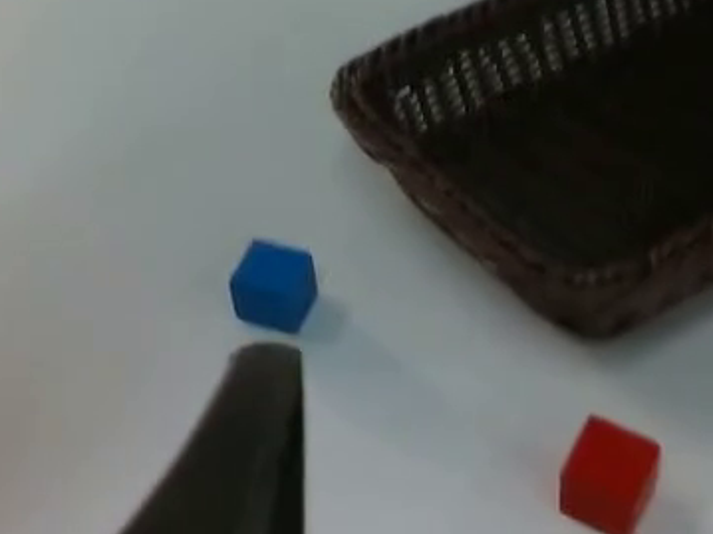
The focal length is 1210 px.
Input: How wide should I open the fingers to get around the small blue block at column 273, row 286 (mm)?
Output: 43 mm wide.
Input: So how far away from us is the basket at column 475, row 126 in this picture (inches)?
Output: Approximately 24.3 in.
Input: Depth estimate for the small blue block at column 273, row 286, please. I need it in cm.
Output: It's roughly 52.7 cm from the lens.
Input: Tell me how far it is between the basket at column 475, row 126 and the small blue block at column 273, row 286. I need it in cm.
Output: Somewhere around 15.2 cm.
